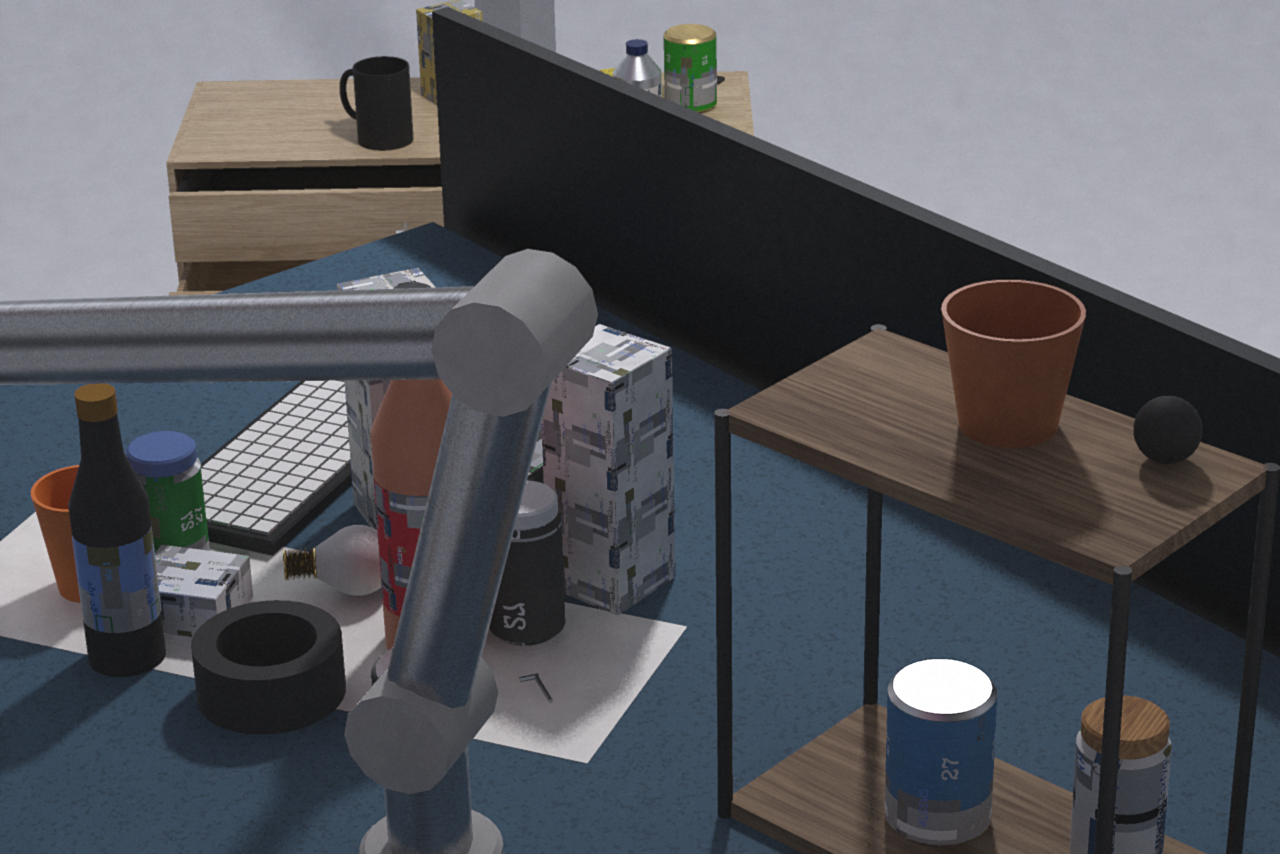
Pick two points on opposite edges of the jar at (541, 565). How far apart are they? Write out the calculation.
Actual size ~ 11.8 cm
Edges: (522, 645), (557, 502)
Size in the image = sqrt((557 - 522)**2 + (645 - 502)**2) = 147 px
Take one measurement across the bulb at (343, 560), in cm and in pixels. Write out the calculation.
Actual size ~ 7.7 cm
Edges: (283, 565), (378, 558)
Size in the image = sqrt((378 - 283)**2 + (565 - 558)**2) = 95 px
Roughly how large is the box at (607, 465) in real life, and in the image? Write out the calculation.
Actual size ~ 22.7 cm
Edges: (605, 326), (610, 612)
Size in the image = sqrt((610 - 605)**2 + (612 - 326)**2) = 286 px
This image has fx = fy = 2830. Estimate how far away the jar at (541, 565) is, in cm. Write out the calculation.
Distance from the camera = focal length * actual size / size in the image = 2830 * 11.8 / 147 = 227.2 cm
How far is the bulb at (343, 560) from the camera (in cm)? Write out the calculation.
Distance from the camera = focal length * actual size / size in the image = 2830 * 7.7 / 95 = 229.4 cm
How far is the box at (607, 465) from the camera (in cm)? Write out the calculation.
Distance from the camera = focal length * actual size / size in the image = 2830 * 22.7 / 286 = 224.6 cm
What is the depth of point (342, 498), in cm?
242.1
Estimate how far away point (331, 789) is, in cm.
204.1
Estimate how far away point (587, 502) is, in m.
2.213
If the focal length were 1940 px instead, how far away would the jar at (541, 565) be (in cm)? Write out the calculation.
Distance from the camera = focal length * actual size / size in the image = 1940 * 11.8 / 147 = 155.7 cm
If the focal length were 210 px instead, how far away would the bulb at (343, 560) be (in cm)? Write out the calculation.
Distance from the camera = focal length * actual size / size in the image = 210 * 7.7 / 95 = 17.0 cm
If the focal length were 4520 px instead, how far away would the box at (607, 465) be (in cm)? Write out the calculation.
Distance from the camera = focal length * actual size / size in the image = 4520 * 22.7 / 286 = 358.8 cm
